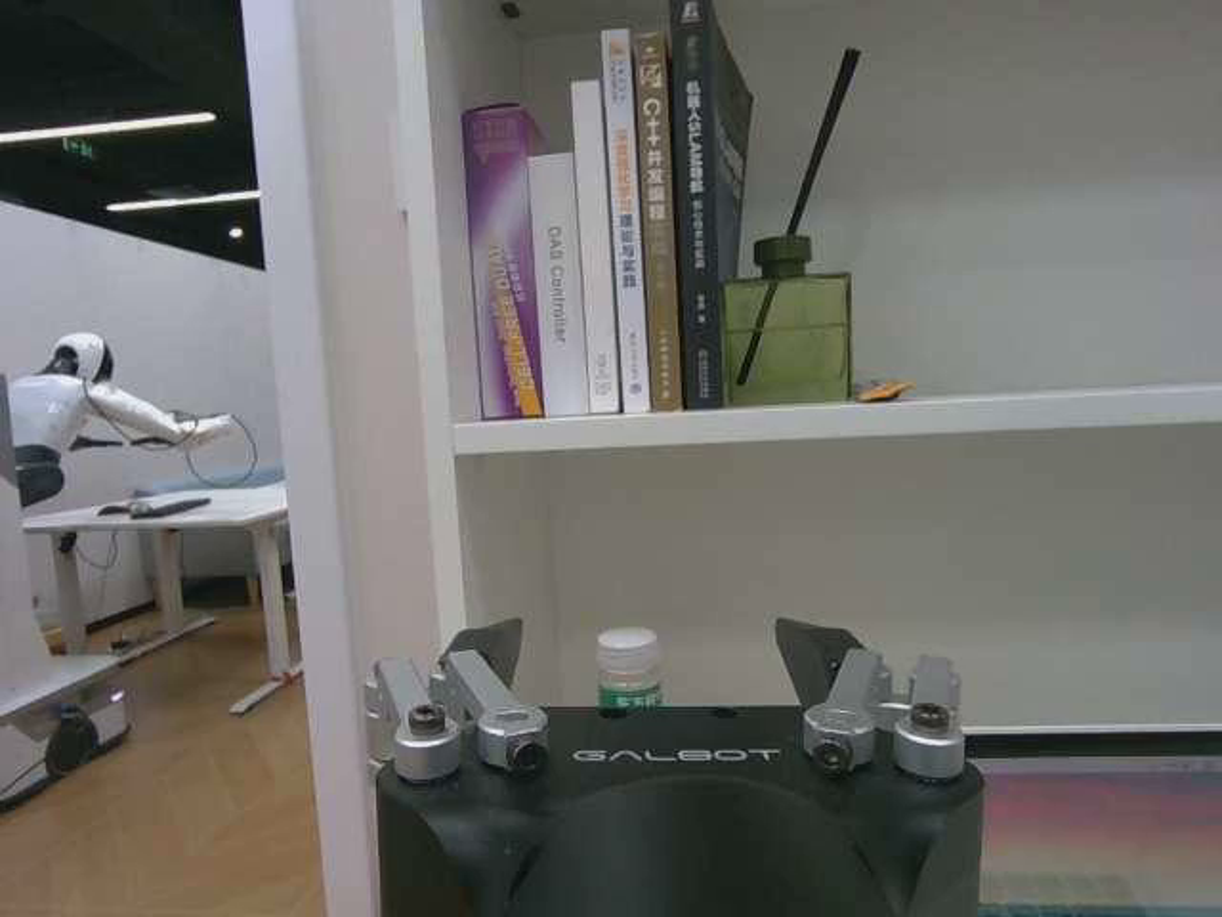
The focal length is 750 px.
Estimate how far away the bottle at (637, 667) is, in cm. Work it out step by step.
True size ≈ 3.9 cm
Edge pixels: (598, 667), (659, 667)
Size in pixels = 659 - 598 = 61 px
Distance from the camera = focal length × true size / size in pixels = 750 × 3.9 / 61 = 48.0 cm
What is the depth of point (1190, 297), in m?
0.604
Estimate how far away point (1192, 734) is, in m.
0.299
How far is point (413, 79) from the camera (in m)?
0.431
